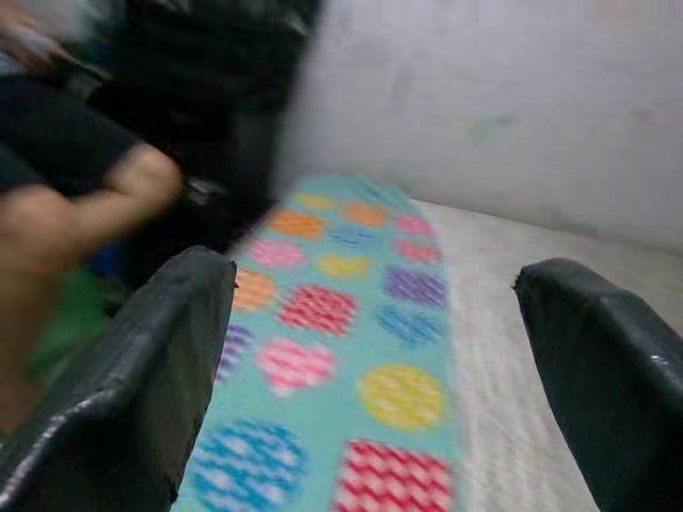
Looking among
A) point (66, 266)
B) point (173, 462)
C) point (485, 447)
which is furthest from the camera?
point (66, 266)

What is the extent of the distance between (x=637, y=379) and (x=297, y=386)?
0.602 meters

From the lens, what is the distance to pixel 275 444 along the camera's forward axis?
53.8cm

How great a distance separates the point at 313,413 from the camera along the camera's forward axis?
1.936 ft

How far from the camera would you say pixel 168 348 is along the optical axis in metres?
0.064

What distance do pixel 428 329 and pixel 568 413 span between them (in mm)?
732

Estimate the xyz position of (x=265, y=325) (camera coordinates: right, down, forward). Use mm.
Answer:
(-130, 126, 735)

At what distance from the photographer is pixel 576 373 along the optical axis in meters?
0.079

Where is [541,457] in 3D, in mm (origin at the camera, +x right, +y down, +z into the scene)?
(271, 280, 589)

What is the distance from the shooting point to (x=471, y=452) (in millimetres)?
586

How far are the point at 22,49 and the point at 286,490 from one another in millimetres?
986

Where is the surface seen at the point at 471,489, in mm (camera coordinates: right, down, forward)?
(160, 294, 536)

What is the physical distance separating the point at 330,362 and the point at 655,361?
643mm

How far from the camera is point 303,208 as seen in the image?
115.5 cm

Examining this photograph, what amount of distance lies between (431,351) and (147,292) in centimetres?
71.5

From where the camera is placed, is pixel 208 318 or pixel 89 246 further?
pixel 89 246

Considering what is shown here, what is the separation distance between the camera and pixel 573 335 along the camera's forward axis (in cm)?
8.0

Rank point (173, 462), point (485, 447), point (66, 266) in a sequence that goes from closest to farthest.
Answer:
point (173, 462) < point (485, 447) < point (66, 266)

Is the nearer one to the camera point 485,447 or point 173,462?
point 173,462

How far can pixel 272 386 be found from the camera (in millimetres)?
619

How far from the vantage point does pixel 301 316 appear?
2.531 ft

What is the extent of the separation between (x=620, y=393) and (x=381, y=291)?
0.820m
